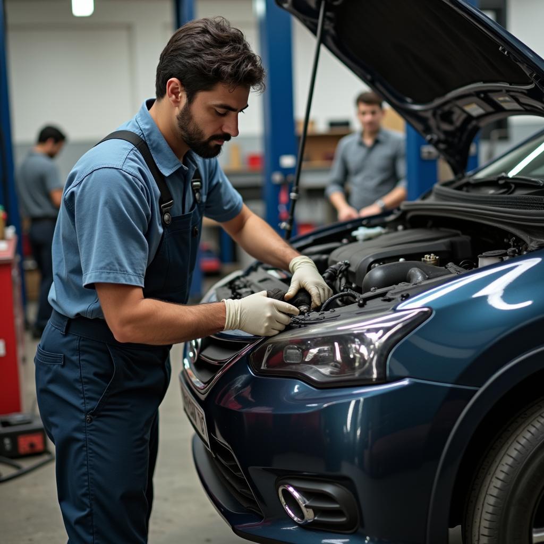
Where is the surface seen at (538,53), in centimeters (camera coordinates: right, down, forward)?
(67, -55, 171)

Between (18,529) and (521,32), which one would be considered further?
(521,32)

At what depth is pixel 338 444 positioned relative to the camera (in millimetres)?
1414

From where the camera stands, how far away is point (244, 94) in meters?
1.68

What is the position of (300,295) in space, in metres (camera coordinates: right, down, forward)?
(0.08, 0.07, 1.87)

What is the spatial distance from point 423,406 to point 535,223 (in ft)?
1.96

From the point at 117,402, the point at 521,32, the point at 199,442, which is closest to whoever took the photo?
the point at 117,402

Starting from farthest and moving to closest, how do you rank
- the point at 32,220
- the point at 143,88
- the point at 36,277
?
the point at 143,88 > the point at 36,277 > the point at 32,220

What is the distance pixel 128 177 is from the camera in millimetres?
1554

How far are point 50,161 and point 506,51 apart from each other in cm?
484

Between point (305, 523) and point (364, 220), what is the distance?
1.35m

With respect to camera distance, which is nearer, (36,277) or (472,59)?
(472,59)

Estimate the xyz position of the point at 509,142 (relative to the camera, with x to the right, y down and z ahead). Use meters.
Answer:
(3.43, -1.87, 9.80)

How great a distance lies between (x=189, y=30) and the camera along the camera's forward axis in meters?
1.67

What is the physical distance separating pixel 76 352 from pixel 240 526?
1.90 ft

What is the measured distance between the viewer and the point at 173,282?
1.81 meters

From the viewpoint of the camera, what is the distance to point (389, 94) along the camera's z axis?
8.41ft

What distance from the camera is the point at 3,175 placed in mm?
5625

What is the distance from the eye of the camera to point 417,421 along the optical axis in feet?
4.57

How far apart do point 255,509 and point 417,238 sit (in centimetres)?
96

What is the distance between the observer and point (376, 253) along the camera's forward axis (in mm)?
1952

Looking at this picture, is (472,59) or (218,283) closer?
(472,59)

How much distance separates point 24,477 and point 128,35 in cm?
800
